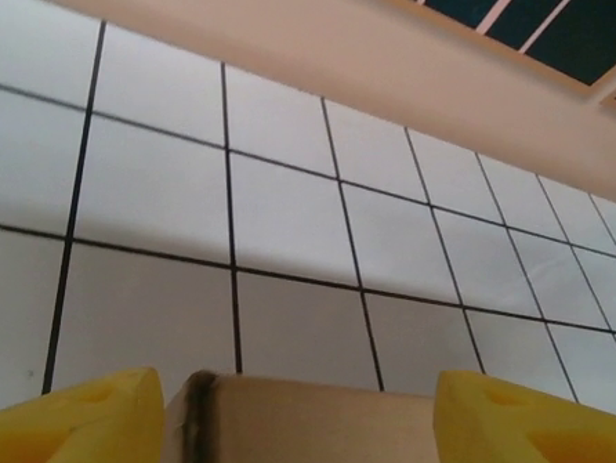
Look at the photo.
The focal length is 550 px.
Could you estimate how far the cardboard panel seen at (x=314, y=449) is from the camera?
A) 12.4 centimeters
B) 26.3 centimeters
C) 118.7 centimeters
D) 55.9 centimeters

A

So how far away from us is the spot at pixel (x=546, y=442) in this picture?
A) 10.4 centimeters
B) 4.9 centimeters
C) 3.3 centimeters
D) 7.1 centimeters

D

Report the depth value at the spot at pixel (x=234, y=46).
A) 45.4 centimeters
B) 21.0 centimeters
C) 9.8 centimeters
D) 97.9 centimeters

A

What's the camera-distance offset of the spot at pixel (x=376, y=51) beyond the spot at pixel (x=33, y=165)?
A) 8.5 centimeters
B) 17.3 centimeters

B

What's the camera's distance to the spot at pixel (x=486, y=94)?
A) 131.8 centimeters
B) 55.0 centimeters
C) 85.2 centimeters

B

What is the true 3D distance from the spot at pixel (x=234, y=46) to the cardboard panel seen at (x=314, y=449)?
A) 62.1 centimeters
B) 39.4 centimeters

B

